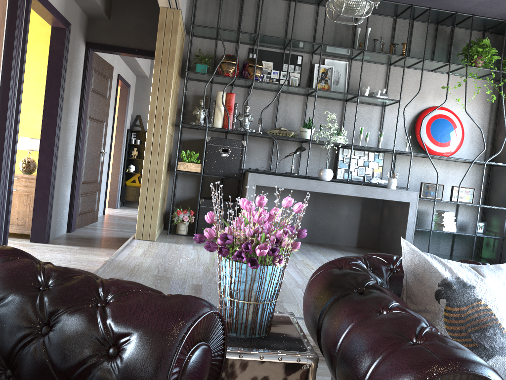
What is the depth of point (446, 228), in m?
5.994
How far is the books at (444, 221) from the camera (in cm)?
602.1
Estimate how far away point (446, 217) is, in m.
6.010
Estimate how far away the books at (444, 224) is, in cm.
601.5
